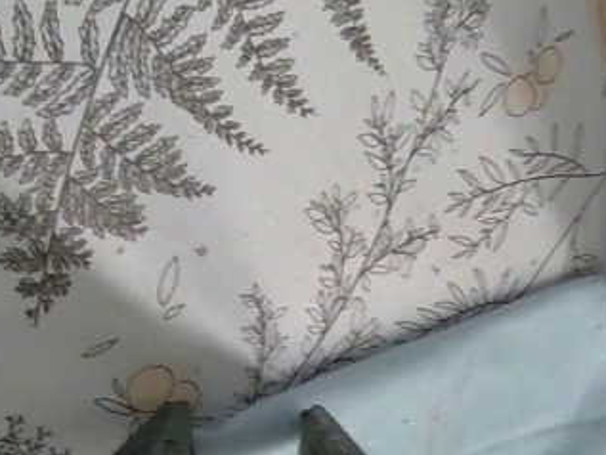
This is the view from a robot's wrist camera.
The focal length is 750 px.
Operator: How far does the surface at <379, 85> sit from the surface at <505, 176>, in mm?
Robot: 43 millimetres
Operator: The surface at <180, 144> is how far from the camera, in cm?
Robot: 13.7 centimetres
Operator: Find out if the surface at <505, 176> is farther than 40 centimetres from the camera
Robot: no
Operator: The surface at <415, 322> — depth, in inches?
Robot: 6.9 inches
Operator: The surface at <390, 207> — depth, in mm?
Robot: 165 millimetres
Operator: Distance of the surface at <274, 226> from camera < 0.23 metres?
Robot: yes
